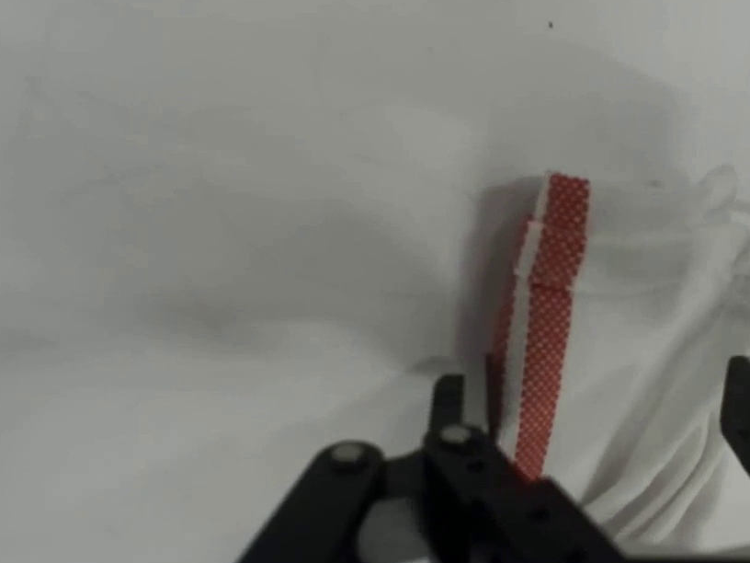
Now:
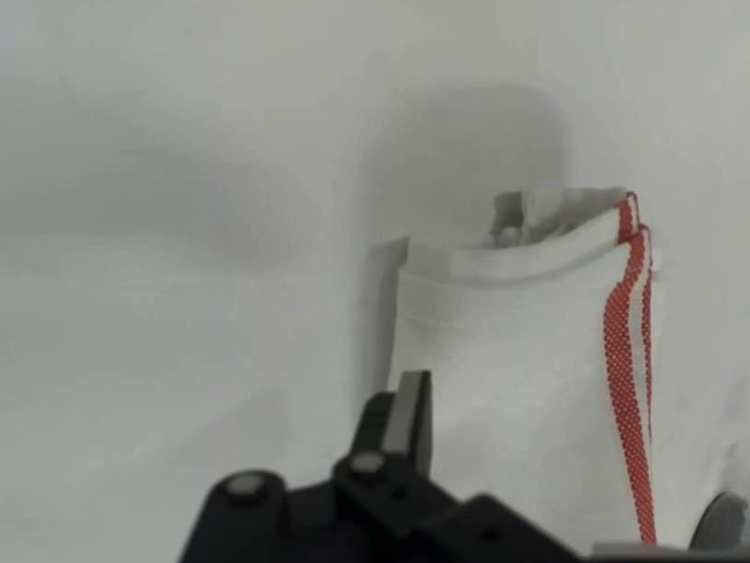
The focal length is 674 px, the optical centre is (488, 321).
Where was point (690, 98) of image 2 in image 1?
out of view
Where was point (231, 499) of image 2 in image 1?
on the gripper
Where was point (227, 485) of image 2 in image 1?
on the gripper
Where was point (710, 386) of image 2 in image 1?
out of view
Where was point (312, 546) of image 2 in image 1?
on the gripper
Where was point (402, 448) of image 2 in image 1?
on the gripper
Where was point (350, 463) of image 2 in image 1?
on the gripper
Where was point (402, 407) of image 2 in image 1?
on the gripper
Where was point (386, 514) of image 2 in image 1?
on the gripper
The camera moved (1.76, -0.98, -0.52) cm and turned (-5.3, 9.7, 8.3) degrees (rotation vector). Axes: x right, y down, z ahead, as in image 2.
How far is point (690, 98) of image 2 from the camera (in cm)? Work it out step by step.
In image 1: out of view, so can't triangulate
Depth by eye ≈ 29.7 cm
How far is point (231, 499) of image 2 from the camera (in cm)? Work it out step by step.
In image 1: it moves with the camera, so can't triangulate
Depth by eye ≈ 10.3 cm
